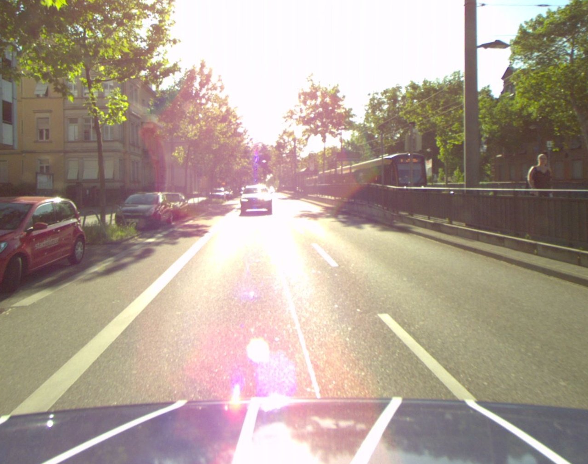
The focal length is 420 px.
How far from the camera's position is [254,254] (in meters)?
10.3

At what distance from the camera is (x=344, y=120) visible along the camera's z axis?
35.6 meters

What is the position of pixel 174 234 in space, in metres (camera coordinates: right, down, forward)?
(-4.45, 0.10, 15.02)

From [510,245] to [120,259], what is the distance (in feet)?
28.4

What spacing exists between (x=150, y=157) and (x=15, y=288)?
44.4m

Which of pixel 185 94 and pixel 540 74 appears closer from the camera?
pixel 185 94

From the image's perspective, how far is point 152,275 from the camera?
8148 millimetres

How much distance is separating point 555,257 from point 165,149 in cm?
5641

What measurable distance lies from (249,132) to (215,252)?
1373 inches

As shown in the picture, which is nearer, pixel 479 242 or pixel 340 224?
pixel 479 242

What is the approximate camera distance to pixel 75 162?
37.9 m

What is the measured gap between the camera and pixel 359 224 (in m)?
16.6

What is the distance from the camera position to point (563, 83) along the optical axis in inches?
1297

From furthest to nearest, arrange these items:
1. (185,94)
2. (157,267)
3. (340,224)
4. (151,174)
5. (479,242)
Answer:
(151,174) → (185,94) → (340,224) → (479,242) → (157,267)

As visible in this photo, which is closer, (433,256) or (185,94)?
(433,256)

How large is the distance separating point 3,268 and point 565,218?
902cm

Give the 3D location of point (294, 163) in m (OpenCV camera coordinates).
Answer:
(-0.34, -11.62, 70.41)

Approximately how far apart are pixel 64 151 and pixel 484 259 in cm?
3914

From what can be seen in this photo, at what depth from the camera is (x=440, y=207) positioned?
1202 centimetres

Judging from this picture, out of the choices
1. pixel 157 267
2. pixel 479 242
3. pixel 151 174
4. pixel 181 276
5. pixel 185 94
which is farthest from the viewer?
pixel 151 174

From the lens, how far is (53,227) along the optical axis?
7726 millimetres

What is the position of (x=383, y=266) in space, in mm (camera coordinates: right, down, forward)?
(1720, 646, 8566)

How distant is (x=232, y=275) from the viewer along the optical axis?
8093 millimetres
